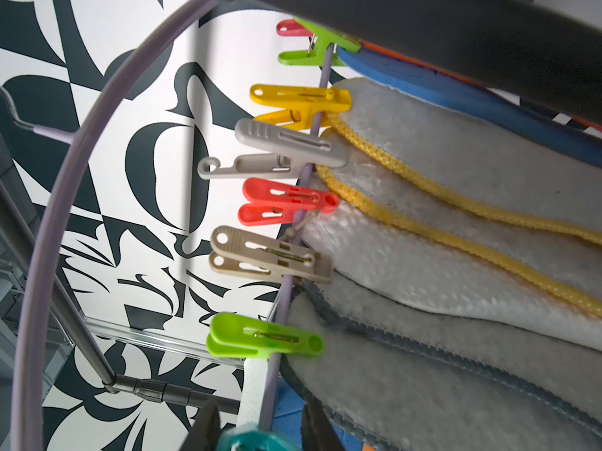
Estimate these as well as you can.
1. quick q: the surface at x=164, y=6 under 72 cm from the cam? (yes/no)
yes
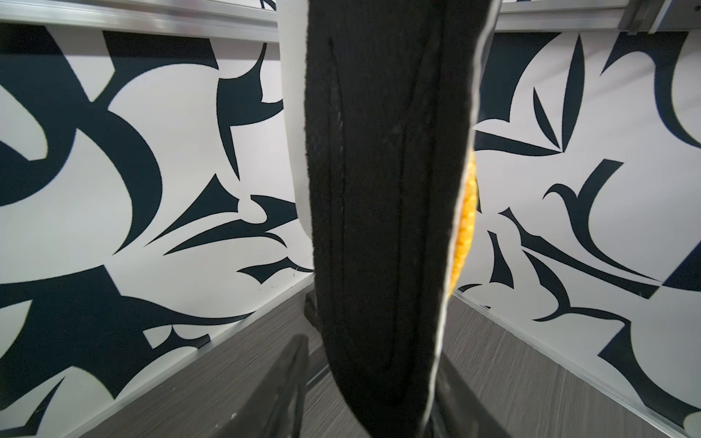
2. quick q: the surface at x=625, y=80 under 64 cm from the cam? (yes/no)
yes
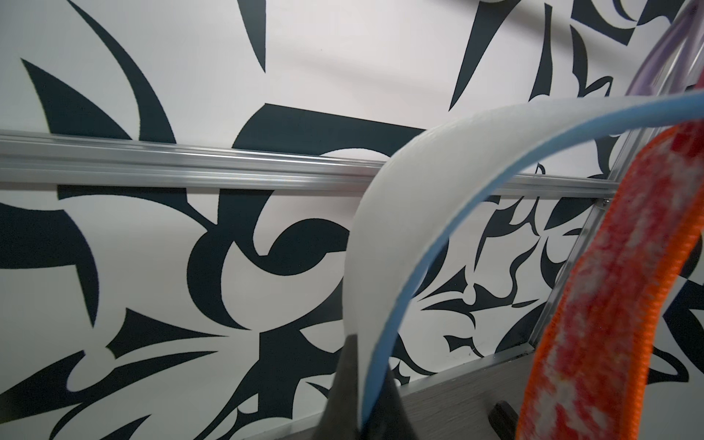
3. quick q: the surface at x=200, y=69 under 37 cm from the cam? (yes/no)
yes
